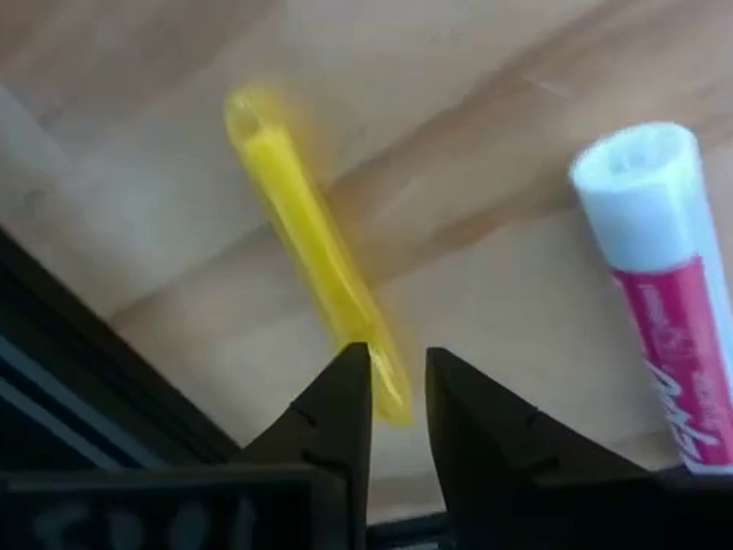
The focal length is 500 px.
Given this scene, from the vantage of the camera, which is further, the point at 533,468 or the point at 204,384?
the point at 204,384

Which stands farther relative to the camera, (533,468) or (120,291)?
(120,291)

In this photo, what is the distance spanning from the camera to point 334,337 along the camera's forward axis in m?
0.127

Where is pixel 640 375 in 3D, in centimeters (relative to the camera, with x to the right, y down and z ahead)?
(7.0, 2.6, 12.9)

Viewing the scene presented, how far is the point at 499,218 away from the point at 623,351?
0.168ft

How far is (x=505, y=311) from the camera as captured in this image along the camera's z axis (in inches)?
4.72

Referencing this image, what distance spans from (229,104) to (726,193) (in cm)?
9.6

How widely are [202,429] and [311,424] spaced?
0.333 feet

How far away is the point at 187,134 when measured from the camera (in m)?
0.099

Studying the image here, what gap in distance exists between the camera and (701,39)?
8.1 cm

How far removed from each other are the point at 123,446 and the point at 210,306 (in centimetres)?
5.5

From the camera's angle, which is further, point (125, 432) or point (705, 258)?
point (125, 432)

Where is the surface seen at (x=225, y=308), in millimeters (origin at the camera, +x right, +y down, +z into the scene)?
(-36, 9, 128)

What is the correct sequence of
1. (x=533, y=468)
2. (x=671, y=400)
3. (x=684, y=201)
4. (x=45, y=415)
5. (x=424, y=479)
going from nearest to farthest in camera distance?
1. (x=533, y=468)
2. (x=684, y=201)
3. (x=671, y=400)
4. (x=45, y=415)
5. (x=424, y=479)

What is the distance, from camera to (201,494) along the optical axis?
35mm

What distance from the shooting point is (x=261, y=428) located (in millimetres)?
161

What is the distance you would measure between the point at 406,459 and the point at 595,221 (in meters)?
0.103

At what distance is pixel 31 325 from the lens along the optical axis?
126 mm

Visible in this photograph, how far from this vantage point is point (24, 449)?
0.152m

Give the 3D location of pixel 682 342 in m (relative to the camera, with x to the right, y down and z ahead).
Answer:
(0.062, 0.013, 0.099)

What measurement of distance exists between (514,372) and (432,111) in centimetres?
7.4

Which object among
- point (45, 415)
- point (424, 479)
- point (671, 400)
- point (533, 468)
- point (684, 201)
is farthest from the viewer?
point (424, 479)

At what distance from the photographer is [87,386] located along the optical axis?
0.135m
